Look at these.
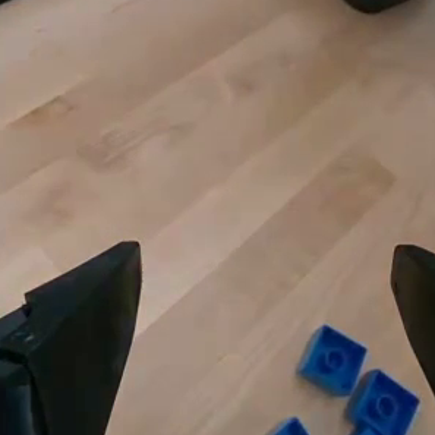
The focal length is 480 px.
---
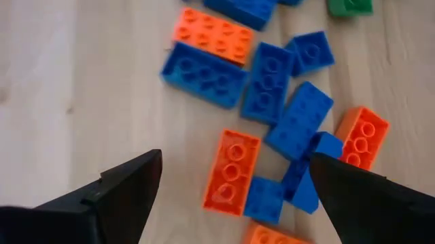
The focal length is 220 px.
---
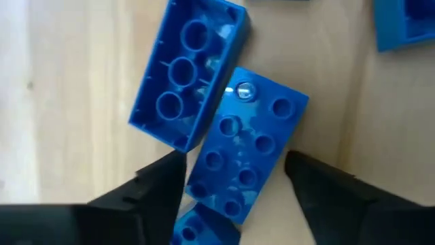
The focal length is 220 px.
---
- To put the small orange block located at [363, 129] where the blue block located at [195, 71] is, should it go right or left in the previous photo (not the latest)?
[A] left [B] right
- A
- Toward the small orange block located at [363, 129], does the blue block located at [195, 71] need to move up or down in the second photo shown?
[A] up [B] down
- B
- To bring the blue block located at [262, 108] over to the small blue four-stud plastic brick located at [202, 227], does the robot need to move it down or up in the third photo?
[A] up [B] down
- B
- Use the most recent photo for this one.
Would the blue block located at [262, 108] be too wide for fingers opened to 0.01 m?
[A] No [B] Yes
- B
